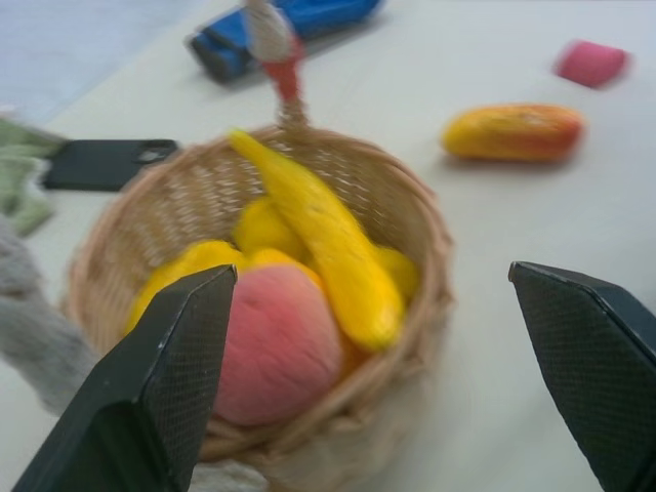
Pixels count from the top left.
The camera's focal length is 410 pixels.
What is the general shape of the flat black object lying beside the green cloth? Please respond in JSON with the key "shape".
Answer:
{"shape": "rectangular"}
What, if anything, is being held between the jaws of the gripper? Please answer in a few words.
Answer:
Nothing is being held.
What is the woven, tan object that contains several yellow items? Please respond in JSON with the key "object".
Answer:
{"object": "basket"}
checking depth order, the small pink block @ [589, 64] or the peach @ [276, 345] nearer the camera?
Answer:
the peach
